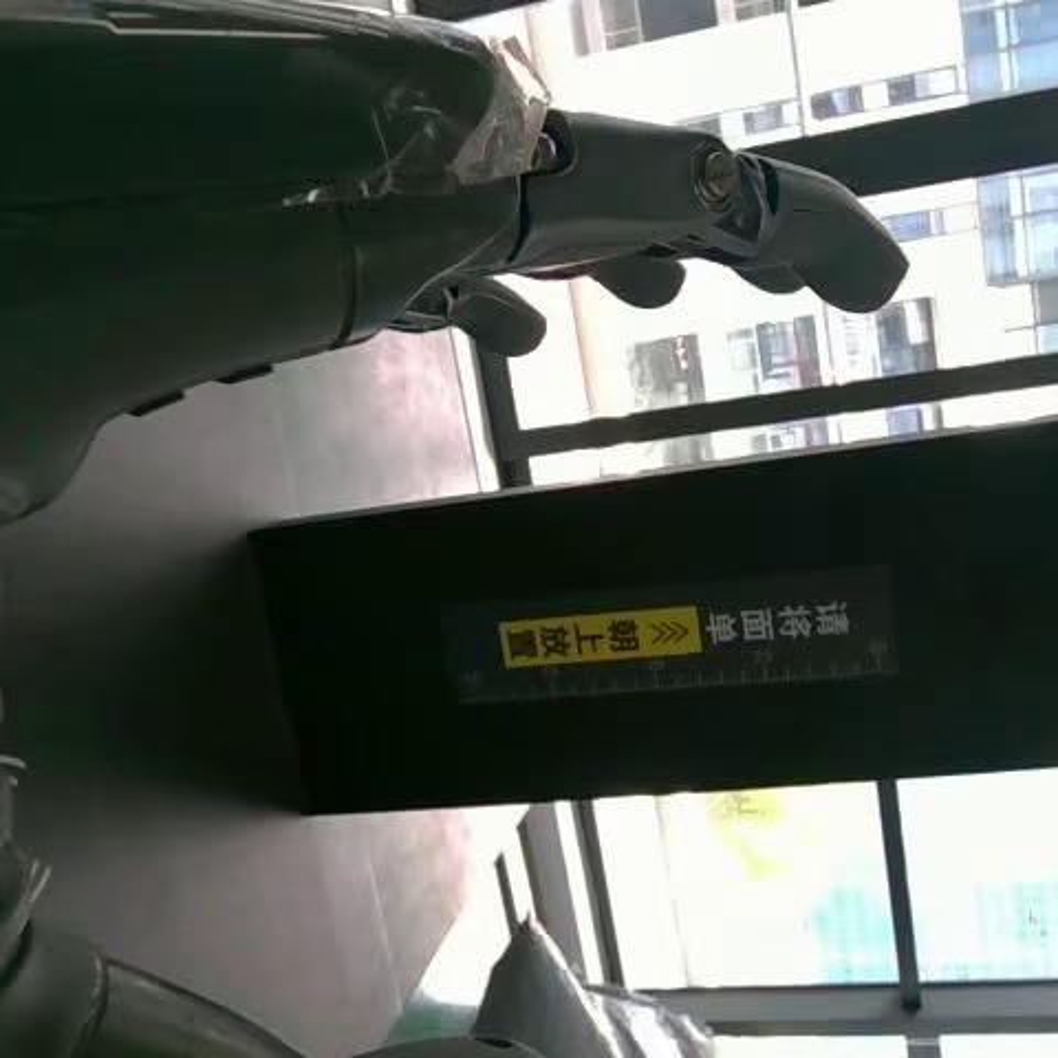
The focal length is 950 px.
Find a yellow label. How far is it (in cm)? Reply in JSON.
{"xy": [631, 633], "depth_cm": 38.4}
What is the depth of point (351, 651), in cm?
40.5
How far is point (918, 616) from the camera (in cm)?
36.1
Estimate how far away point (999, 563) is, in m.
0.35
